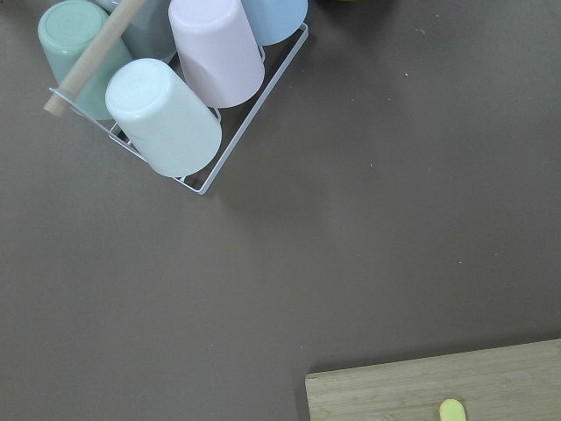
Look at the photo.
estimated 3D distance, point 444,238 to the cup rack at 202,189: 26 cm
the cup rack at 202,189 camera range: 44 cm
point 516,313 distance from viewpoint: 39 cm
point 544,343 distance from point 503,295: 5 cm
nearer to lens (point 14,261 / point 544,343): Point 544,343
